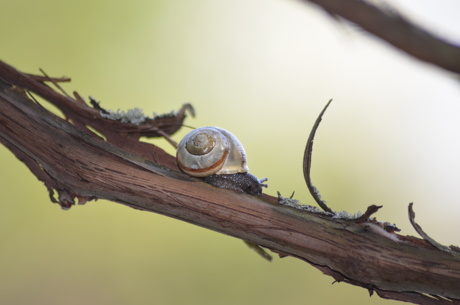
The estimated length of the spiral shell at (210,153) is 18 mm.
